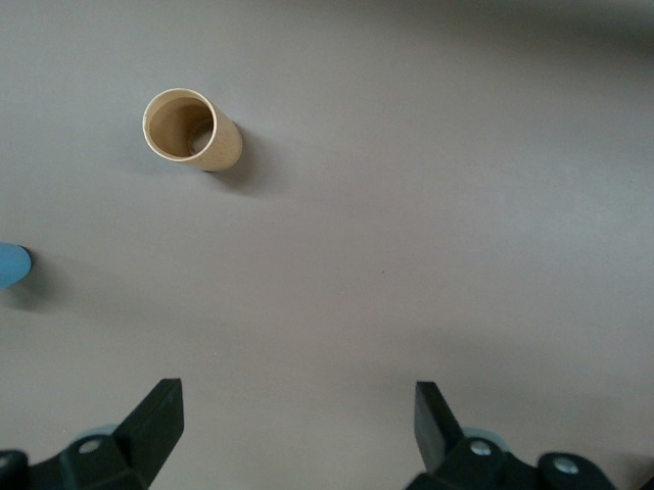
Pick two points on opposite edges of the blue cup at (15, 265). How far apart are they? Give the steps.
Physical size ≈ 5.2 cm
Edge pixels: (15, 245), (15, 282)
Size in pixels = 282 − 245 = 37 px
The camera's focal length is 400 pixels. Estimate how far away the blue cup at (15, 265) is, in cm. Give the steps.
Depth = focal length × physical size / size in pixels = 400 × 5.2 / 37 = 56.2 cm
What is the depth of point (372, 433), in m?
0.596
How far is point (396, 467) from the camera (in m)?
0.600
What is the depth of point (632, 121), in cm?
55.4
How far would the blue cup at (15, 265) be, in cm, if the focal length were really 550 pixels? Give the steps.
Depth = focal length × physical size / size in pixels = 550 × 5.2 / 37 = 77.3 cm
